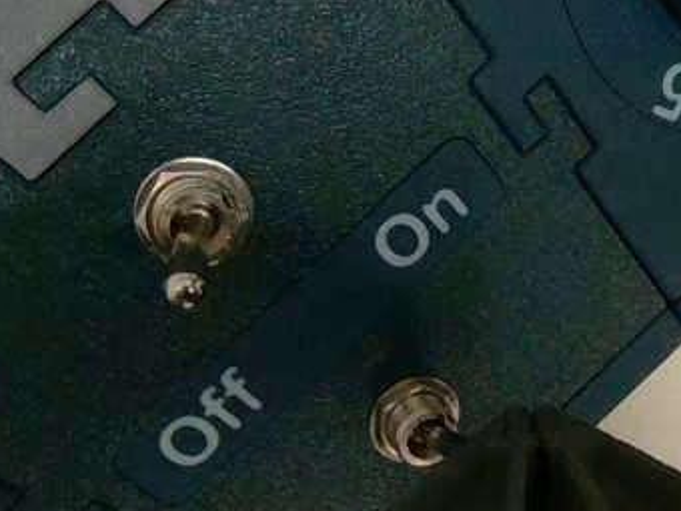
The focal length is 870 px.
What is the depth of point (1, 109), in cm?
11.5
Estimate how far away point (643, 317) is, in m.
0.171
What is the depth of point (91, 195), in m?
0.124
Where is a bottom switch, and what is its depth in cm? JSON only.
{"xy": [417, 421], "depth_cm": 15.4}
